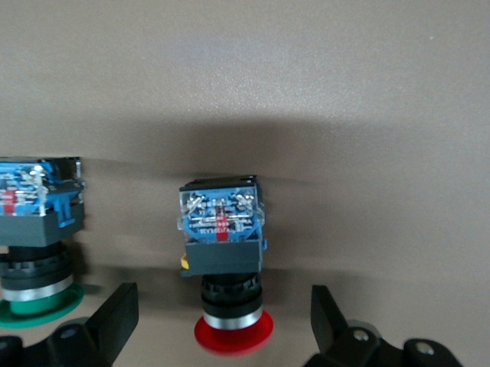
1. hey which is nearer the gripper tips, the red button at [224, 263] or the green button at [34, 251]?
The red button
